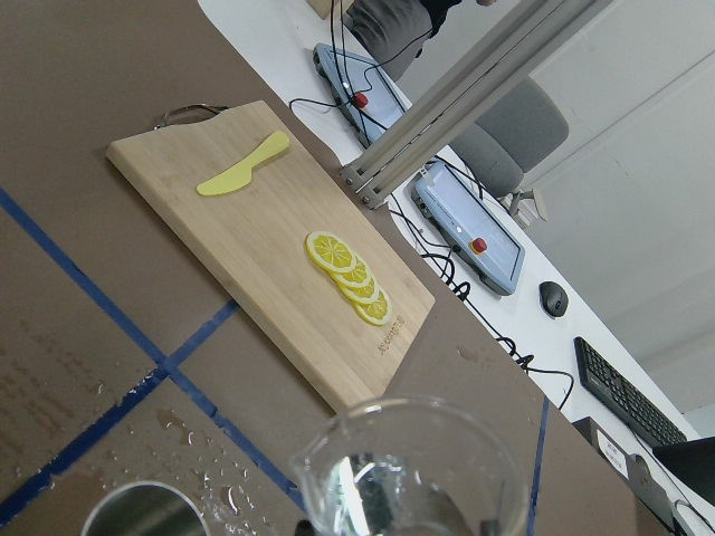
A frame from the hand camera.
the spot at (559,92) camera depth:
2.294 m
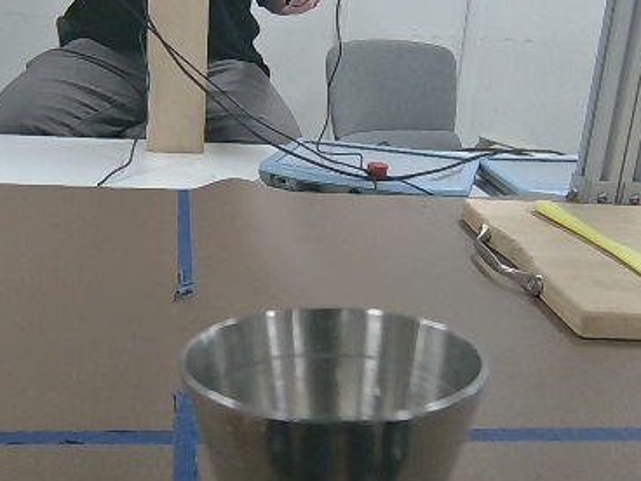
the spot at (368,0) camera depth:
2.581 m
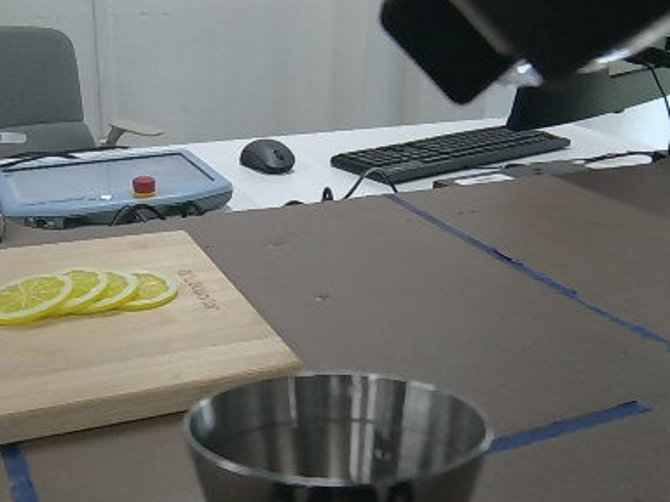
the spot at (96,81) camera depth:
2.514 m
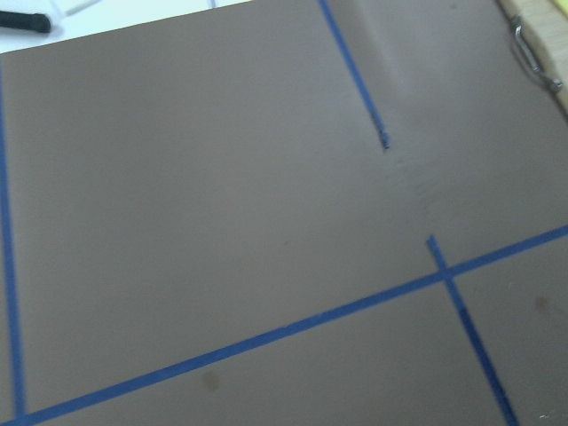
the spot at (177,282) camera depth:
0.398 m
